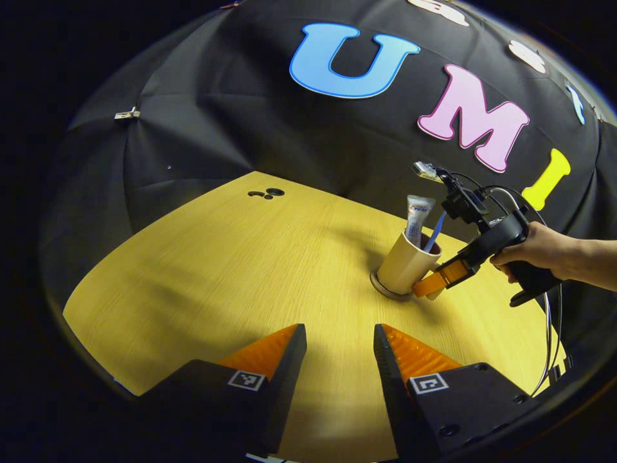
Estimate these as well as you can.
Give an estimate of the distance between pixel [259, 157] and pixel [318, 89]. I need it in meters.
It's about 0.302 metres.
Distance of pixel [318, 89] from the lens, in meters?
About 0.435 metres.
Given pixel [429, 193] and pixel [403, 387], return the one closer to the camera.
It's pixel [403, 387].
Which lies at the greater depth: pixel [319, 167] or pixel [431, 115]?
pixel [319, 167]
